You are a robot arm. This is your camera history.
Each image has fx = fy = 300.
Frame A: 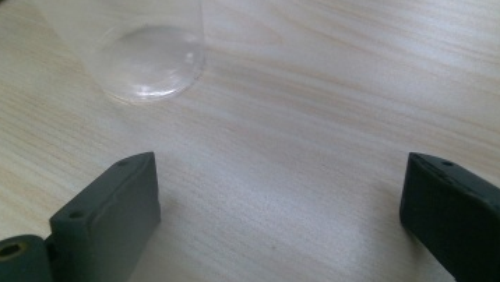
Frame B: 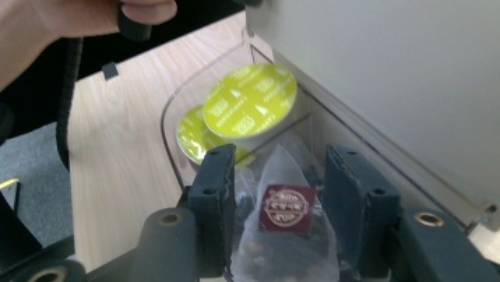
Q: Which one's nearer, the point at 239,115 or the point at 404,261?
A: the point at 404,261
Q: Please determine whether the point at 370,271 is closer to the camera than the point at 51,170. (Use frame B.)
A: yes
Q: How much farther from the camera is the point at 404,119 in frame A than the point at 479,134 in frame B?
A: 4.2 cm
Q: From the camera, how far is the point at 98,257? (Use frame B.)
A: 24.7 cm
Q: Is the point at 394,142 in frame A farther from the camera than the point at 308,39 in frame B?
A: no
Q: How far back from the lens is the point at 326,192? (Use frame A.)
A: 10.7 cm
